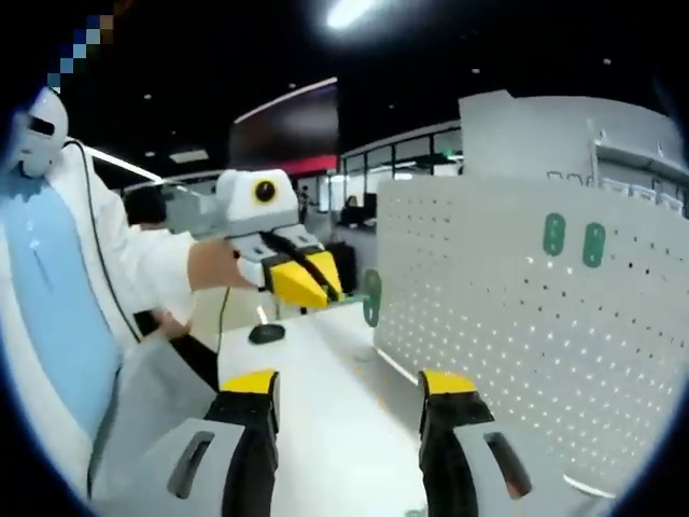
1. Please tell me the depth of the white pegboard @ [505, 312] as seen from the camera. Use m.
0.232 m
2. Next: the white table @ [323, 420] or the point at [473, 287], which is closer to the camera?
The point at [473, 287]
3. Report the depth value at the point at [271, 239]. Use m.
0.232 m
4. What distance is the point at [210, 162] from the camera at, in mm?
3923 mm
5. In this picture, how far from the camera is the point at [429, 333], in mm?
355 mm
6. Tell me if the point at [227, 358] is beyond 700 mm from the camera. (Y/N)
N
